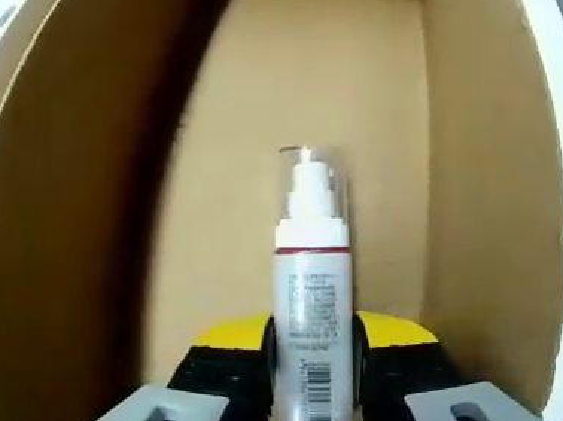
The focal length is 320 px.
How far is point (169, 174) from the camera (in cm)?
14.2
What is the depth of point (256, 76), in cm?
15.8
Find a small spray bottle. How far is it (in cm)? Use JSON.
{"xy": [313, 255], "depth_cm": 10.9}
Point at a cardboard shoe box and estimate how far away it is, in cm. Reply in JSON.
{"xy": [250, 12], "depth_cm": 17.1}
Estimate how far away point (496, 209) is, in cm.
8.2
